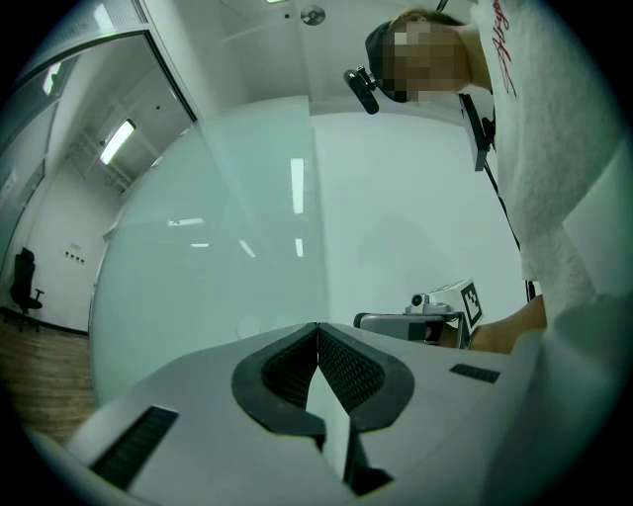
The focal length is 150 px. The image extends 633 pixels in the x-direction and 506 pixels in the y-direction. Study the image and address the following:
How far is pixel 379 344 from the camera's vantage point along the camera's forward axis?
72mm

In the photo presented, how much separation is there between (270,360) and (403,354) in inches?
2.53

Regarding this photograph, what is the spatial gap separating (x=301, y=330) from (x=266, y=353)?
0.110 feet

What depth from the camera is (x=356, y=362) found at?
2.57 inches

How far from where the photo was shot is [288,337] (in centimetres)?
8.4

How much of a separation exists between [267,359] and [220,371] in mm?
22

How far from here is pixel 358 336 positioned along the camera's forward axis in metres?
0.083

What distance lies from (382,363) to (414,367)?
1.4cm

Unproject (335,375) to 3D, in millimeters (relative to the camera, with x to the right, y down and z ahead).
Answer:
(12, 81, 82)

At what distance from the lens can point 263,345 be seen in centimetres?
7.2

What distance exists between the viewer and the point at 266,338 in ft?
0.261

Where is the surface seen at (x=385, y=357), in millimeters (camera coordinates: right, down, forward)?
(32, 50, 59)

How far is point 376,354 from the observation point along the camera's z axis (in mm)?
62

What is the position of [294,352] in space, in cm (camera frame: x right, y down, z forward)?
(-1.3, 5.8, 7.7)

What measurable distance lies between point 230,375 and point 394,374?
0.065 meters

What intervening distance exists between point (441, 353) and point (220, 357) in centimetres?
10.8

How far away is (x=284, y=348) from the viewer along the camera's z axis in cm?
7.1

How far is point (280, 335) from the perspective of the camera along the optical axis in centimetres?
8.5
